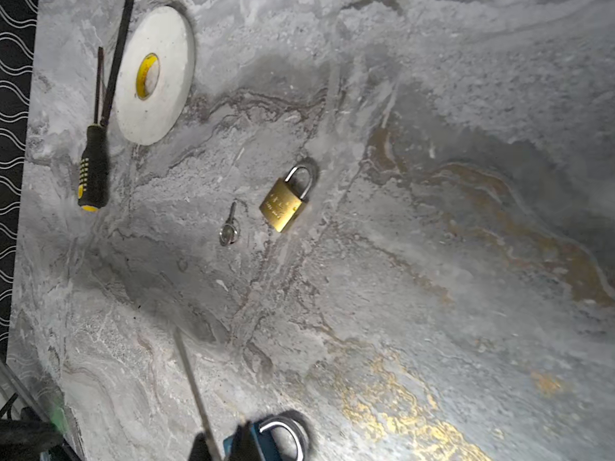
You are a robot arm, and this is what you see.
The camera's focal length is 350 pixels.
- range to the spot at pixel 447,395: 18.2 cm
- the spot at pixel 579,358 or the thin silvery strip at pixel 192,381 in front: the spot at pixel 579,358
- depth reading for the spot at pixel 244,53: 26.9 cm
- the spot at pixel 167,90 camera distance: 30.0 cm
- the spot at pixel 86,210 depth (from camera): 38.5 cm
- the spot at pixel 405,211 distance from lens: 20.1 cm
